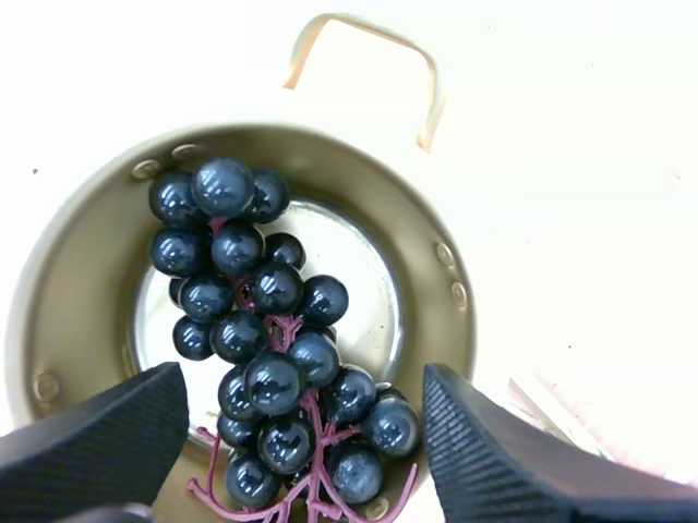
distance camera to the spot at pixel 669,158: 0.229 metres.
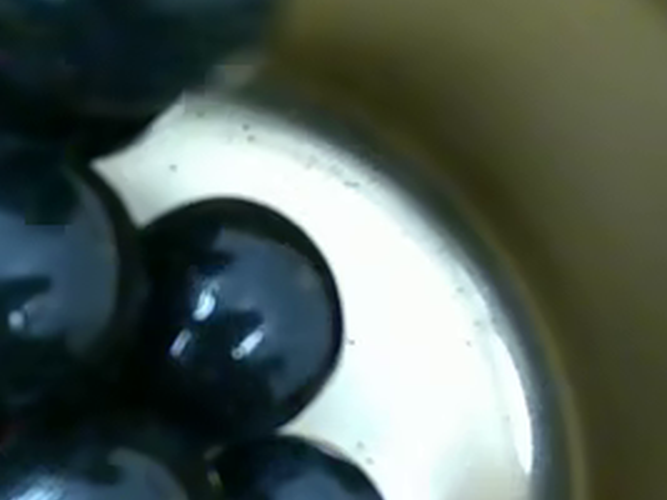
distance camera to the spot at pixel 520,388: 0.135 metres.
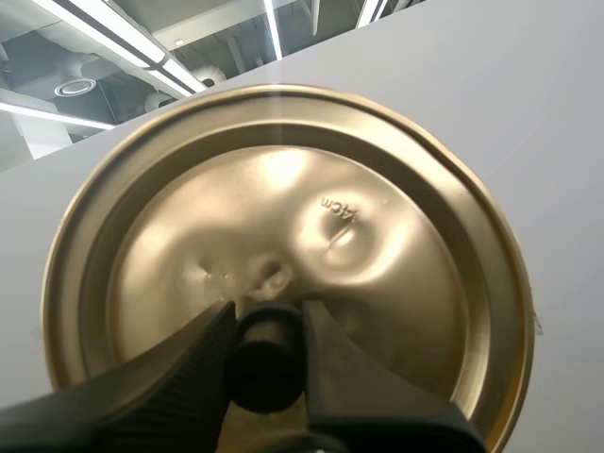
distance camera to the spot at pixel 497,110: 0.324 metres.
